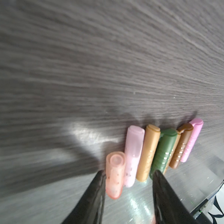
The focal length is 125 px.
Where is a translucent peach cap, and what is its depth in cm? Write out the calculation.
Pixel: (114, 174)
Edges: (113, 199), (116, 151)
Apparent size = √((116 - 113)² + (199 - 151)²) = 48 px
Real size ≈ 3.9 cm
Distance from the camera = focal length · real size / apparent size = 125 · 3.9 / 48 = 10.2 cm
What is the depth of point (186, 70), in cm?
10.6
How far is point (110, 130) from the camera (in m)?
0.089
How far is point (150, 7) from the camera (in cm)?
6.7
